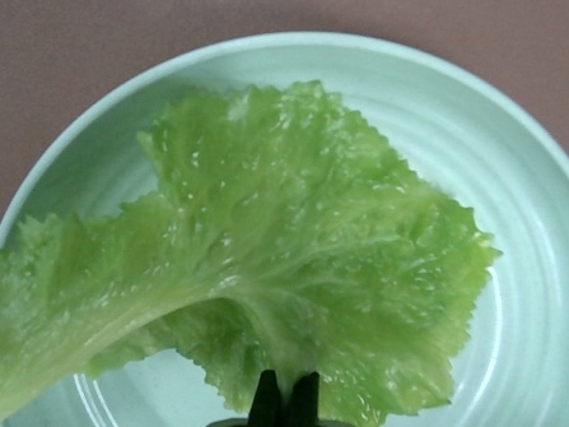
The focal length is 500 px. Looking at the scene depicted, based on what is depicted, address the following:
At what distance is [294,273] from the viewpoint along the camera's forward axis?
13.9cm

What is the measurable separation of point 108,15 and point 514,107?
12.5 centimetres

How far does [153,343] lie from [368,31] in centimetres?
11.9

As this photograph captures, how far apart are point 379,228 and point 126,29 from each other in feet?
0.33

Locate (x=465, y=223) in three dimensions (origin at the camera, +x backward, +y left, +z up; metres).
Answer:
(-0.145, -0.054, -0.003)

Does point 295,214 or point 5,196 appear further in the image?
point 5,196

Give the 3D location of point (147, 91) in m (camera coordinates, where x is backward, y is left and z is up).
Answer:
(-0.135, 0.036, 0.032)

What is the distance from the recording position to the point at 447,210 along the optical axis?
0.475ft

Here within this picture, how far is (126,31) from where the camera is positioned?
0.524 ft

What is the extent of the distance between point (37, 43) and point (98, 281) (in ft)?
0.27

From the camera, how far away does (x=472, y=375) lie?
6.71 inches

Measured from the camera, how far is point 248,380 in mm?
148

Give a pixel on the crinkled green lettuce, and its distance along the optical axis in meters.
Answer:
(278, 251), 0.138 meters

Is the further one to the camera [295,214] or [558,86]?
[558,86]

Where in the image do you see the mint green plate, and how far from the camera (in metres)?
[545,302], 0.157 metres

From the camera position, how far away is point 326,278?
0.14 metres

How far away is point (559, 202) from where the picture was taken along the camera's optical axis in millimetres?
143

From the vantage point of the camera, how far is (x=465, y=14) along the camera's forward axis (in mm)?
156
